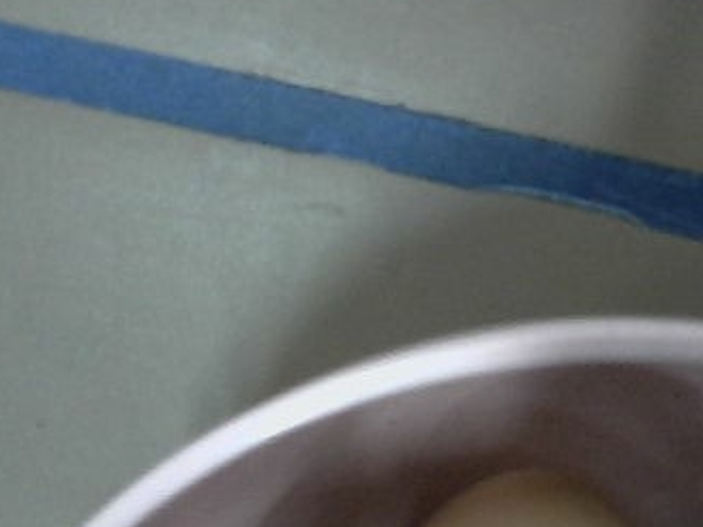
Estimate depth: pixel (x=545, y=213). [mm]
149
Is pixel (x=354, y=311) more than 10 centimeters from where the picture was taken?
Yes
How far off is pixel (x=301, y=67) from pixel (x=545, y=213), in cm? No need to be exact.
4
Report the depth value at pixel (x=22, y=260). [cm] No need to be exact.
16
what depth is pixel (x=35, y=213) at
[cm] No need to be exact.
16
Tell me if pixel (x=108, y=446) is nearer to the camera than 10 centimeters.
No
